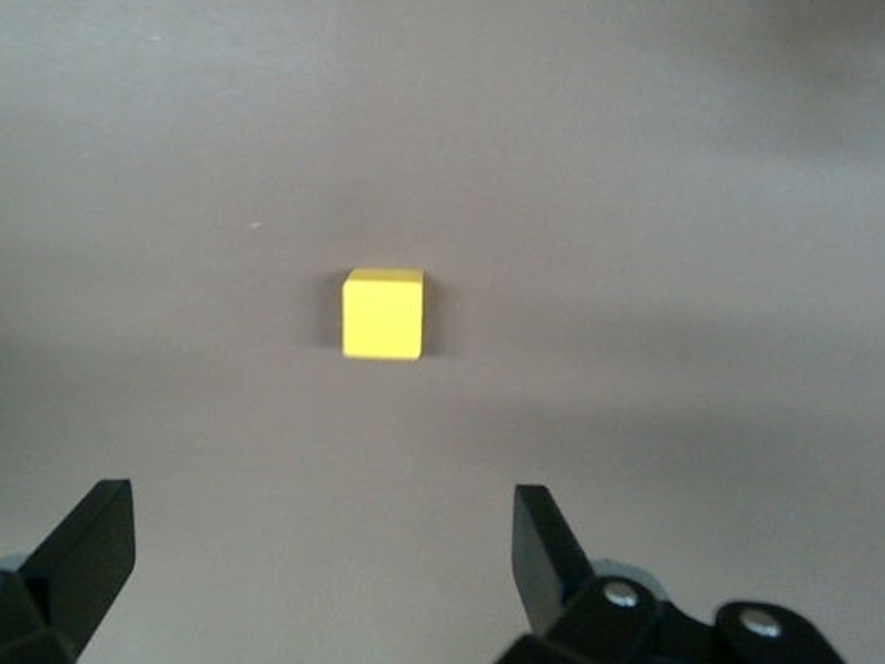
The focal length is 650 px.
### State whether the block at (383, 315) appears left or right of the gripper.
right

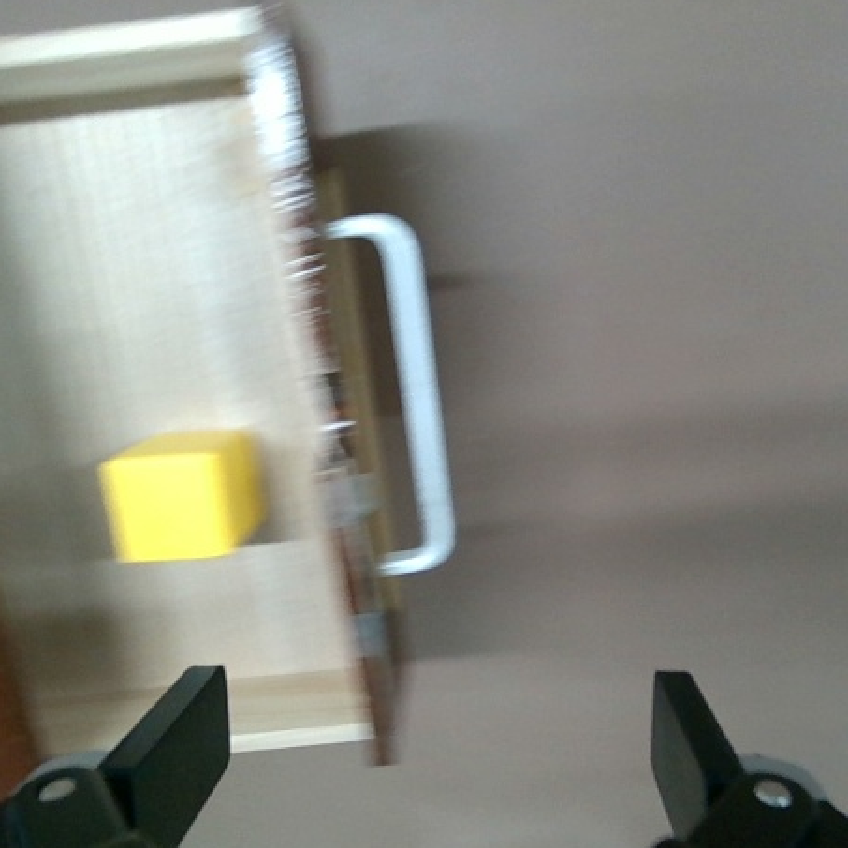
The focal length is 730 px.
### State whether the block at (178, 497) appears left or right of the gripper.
left

